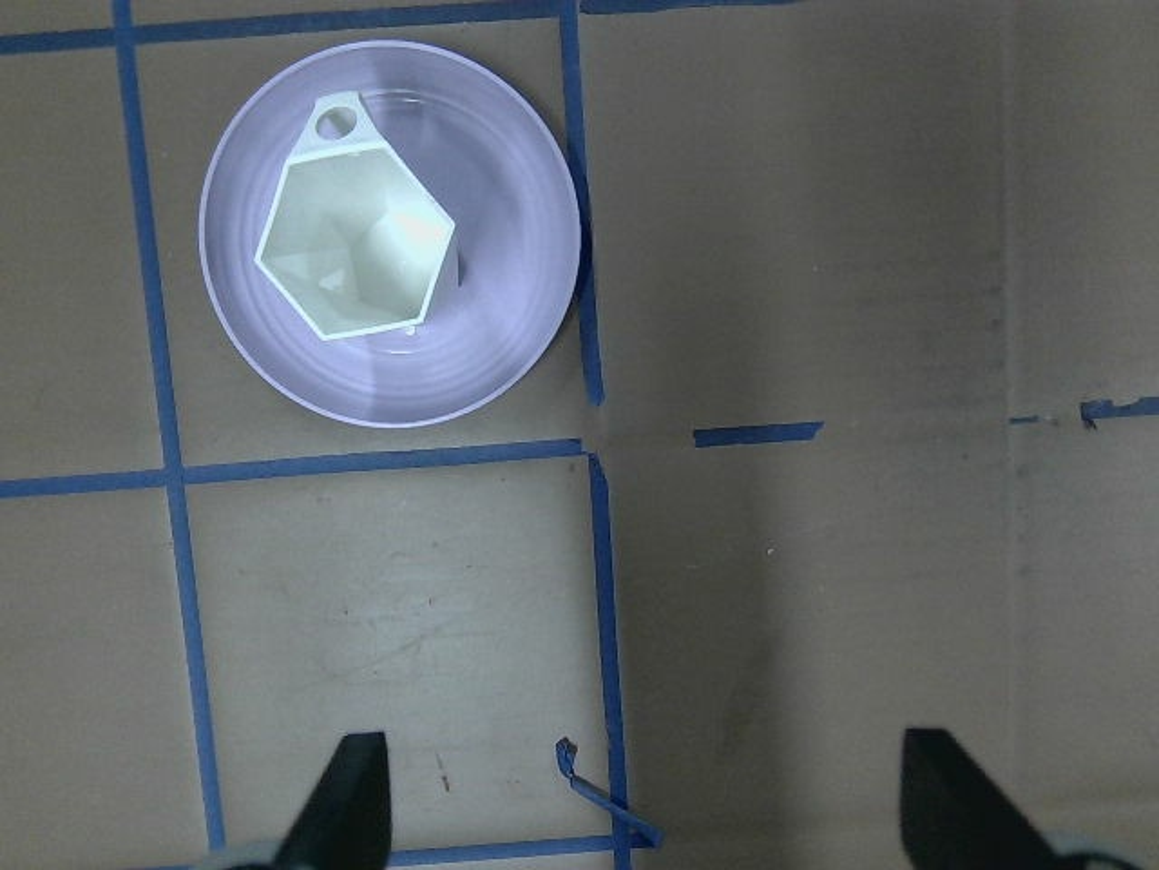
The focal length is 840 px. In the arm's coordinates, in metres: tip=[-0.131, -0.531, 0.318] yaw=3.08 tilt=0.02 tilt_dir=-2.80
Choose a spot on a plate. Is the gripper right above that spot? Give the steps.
Plate: pixel (517, 334)
Where the gripper would land: (597, 482)
Error right in the picture ~ -0.044 m
Error up in the picture ~ 0.085 m
Picture right, in the arm's axes = (cos(yaw), sin(yaw)) = (cos(3.08), sin(3.08)) = (-0.998, 0.062)
Picture up, in the arm's axes = (-sin(yaw), cos(yaw)) = (-0.062, -0.998)
Move = error right * picture right + error up * picture up = -0.044 * (-0.998, 0.062) + 0.085 * (-0.062, -0.998) = (0.039, -0.088) m
New position = tip + move = (-0.131, -0.531) + (0.039, -0.088) = (-0.092, -0.619) m
Distance to move = sqrt(0.039**2 + (-0.088)**2) = 0.096 m
Lined up (within 0.02 m)? 0.096 >= 0.02, so no
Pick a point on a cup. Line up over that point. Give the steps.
Cup: pixel (354, 245)
Where the gripper would land: (597, 482)
Error right in the picture ~ -0.130 m
Error up in the picture ~ 0.132 m
Picture right, in the arm's axes = (cos(yaw), sin(yaw)) = (cos(3.08), sin(3.08)) = (-0.998, 0.062)
Picture up, in the arm's axes = (-sin(yaw), cos(yaw)) = (-0.062, -0.998)
Move = error right * picture right + error up * picture up = -0.130 * (-0.998, 0.062) + 0.132 * (-0.062, -0.998) = (0.122, -0.140) m
New position = tip + move = (-0.131, -0.531) + (0.122, -0.140) = (-0.009, -0.671) m
Distance to move = sqrt(0.122**2 + (-0.140)**2) = 0.186 m
Already lined up (within 0.02 m)? 0.186 >= 0.02, so no
